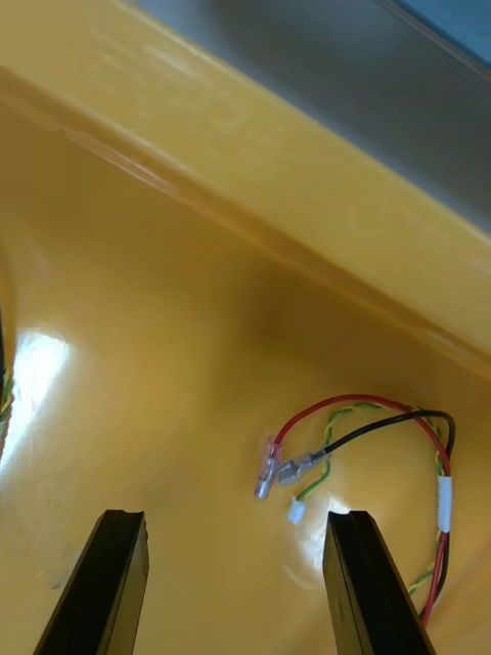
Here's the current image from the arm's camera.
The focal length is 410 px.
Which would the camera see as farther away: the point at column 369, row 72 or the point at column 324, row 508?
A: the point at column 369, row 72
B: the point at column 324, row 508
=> B
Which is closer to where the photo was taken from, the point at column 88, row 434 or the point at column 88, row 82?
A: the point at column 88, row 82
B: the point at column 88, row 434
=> A
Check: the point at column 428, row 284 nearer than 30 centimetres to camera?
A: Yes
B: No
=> A
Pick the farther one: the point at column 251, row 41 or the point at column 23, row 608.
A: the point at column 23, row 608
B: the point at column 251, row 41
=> A
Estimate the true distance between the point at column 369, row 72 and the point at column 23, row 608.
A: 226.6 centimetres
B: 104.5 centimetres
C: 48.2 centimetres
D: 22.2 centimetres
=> D
